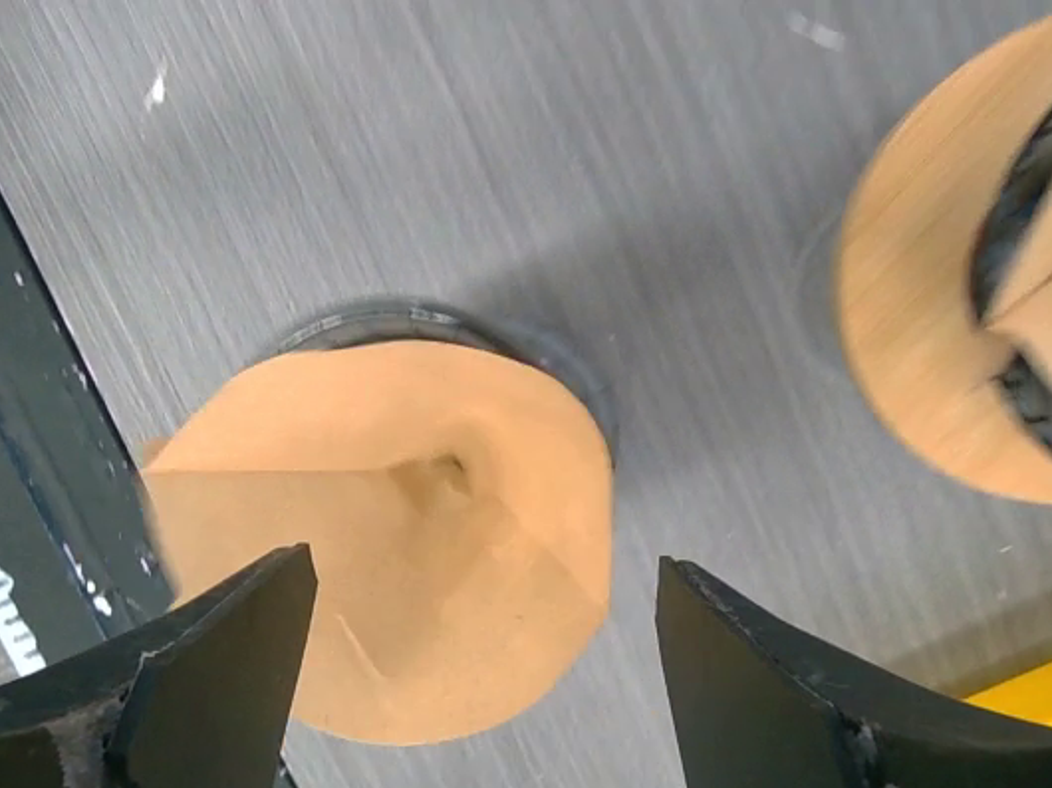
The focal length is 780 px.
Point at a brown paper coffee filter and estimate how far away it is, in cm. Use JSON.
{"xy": [441, 475], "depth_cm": 25.1}
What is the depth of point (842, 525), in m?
0.355
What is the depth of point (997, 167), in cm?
18.8
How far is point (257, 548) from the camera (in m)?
0.198
